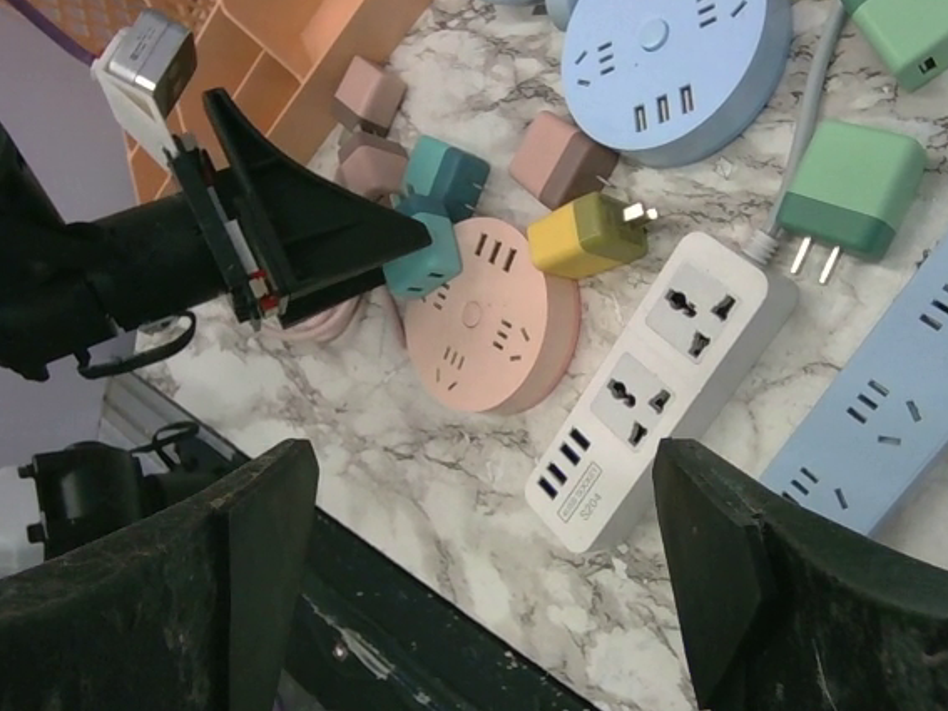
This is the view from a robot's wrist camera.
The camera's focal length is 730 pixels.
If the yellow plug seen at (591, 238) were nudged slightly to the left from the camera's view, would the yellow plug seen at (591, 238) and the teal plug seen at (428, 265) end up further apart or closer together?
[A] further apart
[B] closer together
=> B
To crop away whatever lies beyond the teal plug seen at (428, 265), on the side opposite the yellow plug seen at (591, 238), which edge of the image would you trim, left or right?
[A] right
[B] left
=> B
